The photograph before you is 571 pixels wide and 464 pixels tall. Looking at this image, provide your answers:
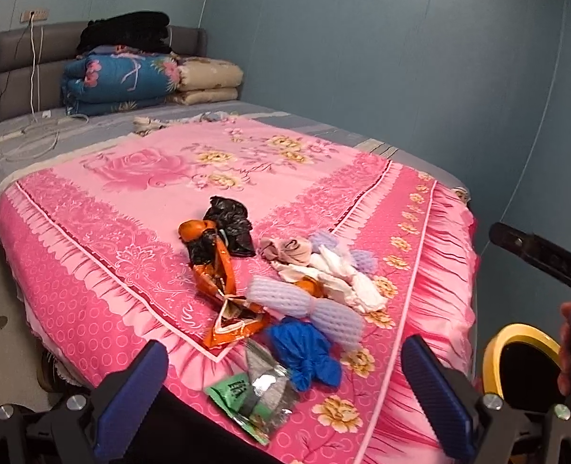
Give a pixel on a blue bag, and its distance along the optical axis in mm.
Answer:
(305,354), 284 mm

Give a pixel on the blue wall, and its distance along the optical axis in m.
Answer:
(379, 56), 1.535 m

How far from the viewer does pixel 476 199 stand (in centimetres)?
151.9

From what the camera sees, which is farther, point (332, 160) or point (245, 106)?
point (245, 106)

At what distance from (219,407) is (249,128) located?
1.14 meters

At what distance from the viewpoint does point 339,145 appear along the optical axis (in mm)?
1101

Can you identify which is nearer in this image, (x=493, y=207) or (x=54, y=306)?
(x=54, y=306)

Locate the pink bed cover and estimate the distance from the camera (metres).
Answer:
[132,231], 0.456 metres

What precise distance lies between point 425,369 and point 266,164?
79.7 cm

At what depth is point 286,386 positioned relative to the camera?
238 millimetres

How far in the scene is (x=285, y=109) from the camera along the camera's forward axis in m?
2.02

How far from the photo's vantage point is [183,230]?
45.5cm

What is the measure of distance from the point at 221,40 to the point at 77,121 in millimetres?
1515

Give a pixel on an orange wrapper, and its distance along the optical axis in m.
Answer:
[218, 288], 0.339 m

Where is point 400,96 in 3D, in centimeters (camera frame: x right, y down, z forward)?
(70.7, -85.5, 157.2)

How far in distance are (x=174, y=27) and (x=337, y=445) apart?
8.728 feet

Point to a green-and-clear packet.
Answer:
(256, 395)

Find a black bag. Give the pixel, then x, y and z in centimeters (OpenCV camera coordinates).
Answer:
(230,222), at (-9.0, -1.7, 47.0)

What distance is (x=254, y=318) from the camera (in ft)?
1.08

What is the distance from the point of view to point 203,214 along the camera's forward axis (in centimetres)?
55.6

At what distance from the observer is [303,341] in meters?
0.29

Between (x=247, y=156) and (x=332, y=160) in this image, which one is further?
(x=332, y=160)

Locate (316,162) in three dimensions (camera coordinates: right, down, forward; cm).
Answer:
(10.5, -23.4, 96.0)
